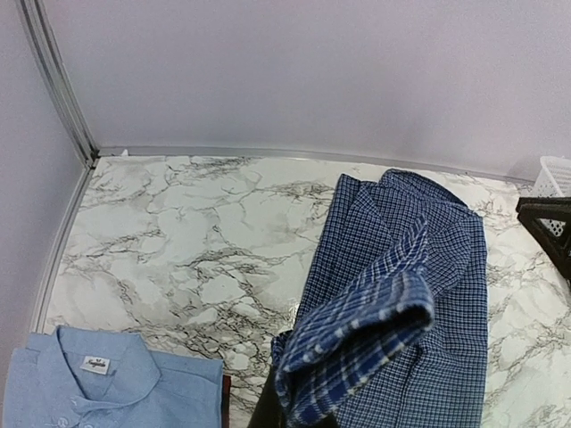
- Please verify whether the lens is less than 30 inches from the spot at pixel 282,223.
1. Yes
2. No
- 1. Yes
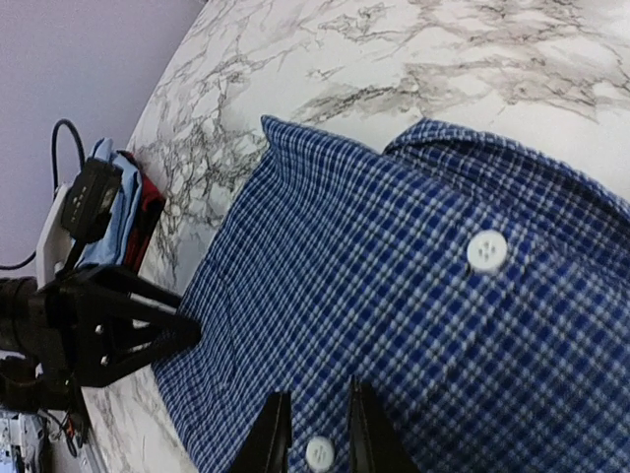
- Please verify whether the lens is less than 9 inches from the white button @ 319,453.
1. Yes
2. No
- 1. Yes
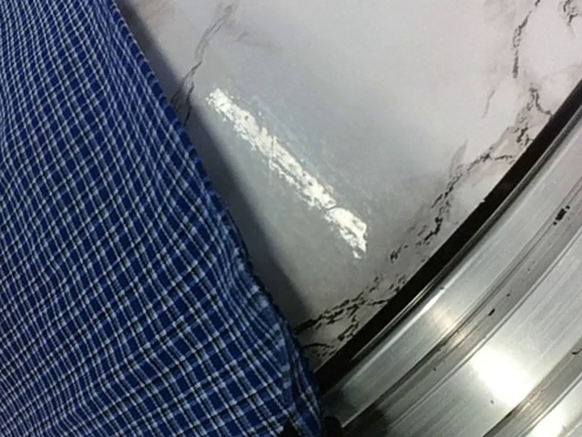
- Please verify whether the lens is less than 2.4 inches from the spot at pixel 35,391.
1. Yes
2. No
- 2. No
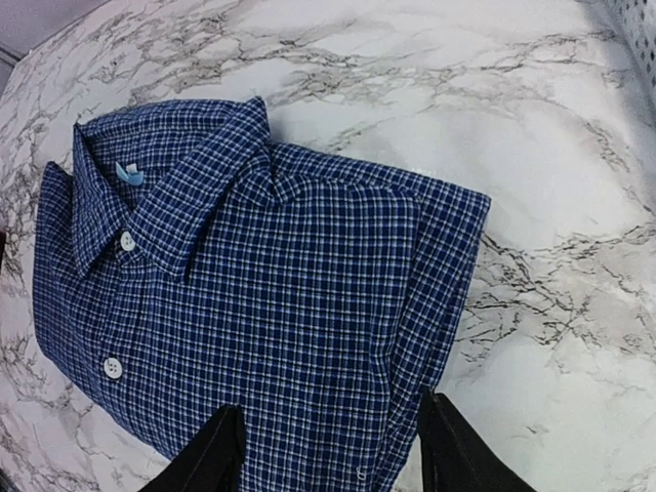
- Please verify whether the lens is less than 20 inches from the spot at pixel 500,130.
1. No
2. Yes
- 2. Yes
